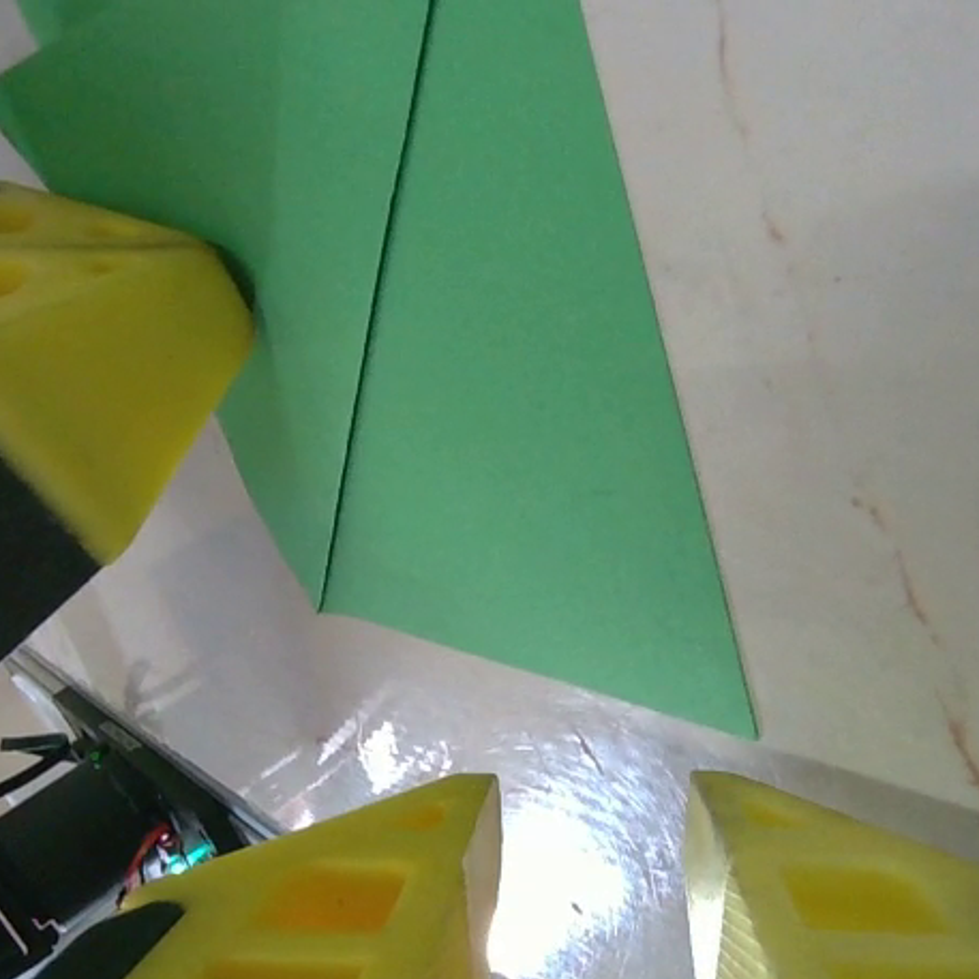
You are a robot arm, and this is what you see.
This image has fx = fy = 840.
State whether the green paper located at (232,123) appears left or right of the gripper. Tell me briefly.
=> For the green paper located at (232,123), it's left.
Still short of the green paper located at (232,123) after the jaws advance 2.3 cm straight ahead? (yes/no)
=> Yes.
Relative to the gripper, how far over to the left or right is the green sheet located at (517,513)? No need to be exact. Tell me briefly.
=> 1 cm left, more or less.
